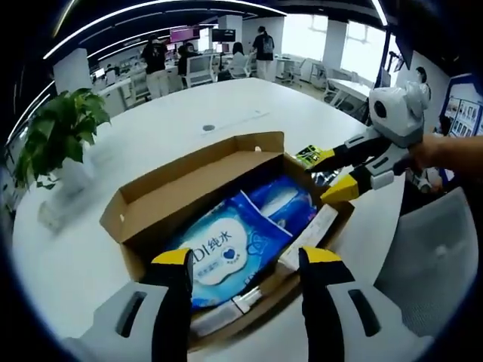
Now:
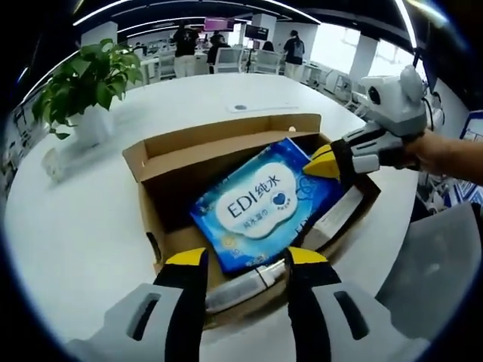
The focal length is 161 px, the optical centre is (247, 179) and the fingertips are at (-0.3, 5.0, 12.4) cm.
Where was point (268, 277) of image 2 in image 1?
[243, 305]
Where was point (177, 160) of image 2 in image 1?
[151, 209]
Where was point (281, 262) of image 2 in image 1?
[254, 290]
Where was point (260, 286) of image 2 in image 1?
[237, 313]
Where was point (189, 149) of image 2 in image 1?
[162, 189]
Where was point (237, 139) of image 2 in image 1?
[204, 172]
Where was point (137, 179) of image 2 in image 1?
[118, 241]
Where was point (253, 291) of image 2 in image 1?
[232, 317]
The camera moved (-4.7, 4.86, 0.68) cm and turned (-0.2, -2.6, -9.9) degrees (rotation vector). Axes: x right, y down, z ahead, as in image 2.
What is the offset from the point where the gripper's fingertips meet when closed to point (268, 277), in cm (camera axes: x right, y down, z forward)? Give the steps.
Match in image 1: (243, 305)
Lens distortion: too large to triangulate
Estimated depth ≈ 15.5 cm
Right of the camera ≈ 2.3 cm
Down from the camera ≈ 10.9 cm
Offset = (right, down, depth) − fingertips = (2.3, 10.9, 15.5) − (-0.3, 5.0, 12.4) = (2.6, 5.9, 3.1) cm
If I closed now, would that point be between the fingertips? no
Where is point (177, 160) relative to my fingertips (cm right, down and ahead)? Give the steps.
Match in image 1: (151, 209)
Lens distortion: too large to triangulate
Estimated depth ≈ 20.6 cm
Right of the camera ≈ -9.6 cm
Down from the camera ≈ -2.7 cm
Offset = (right, down, depth) − fingertips = (-9.6, -2.7, 20.6) − (-0.3, 5.0, 12.4) = (-9.3, -7.7, 8.2) cm
If I closed now, would that point be between the fingertips? no
